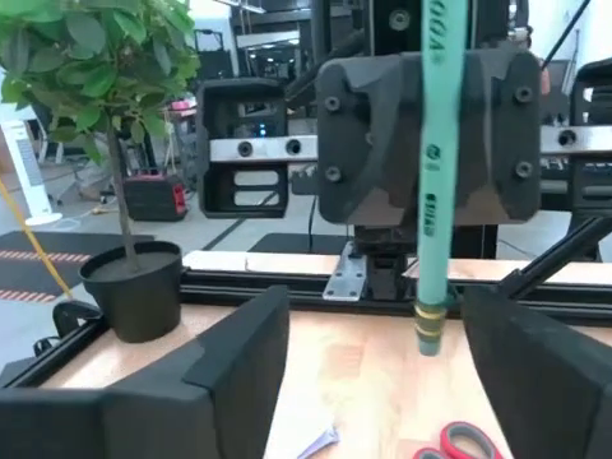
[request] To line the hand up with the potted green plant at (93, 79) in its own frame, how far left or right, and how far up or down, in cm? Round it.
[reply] Left: 24 cm / up: 6 cm.
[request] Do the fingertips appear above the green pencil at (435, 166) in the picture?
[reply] No.
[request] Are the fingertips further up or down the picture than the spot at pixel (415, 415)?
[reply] Up.
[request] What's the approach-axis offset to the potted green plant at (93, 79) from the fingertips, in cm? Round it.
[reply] 30 cm.
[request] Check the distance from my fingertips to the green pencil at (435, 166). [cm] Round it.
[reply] 4 cm.
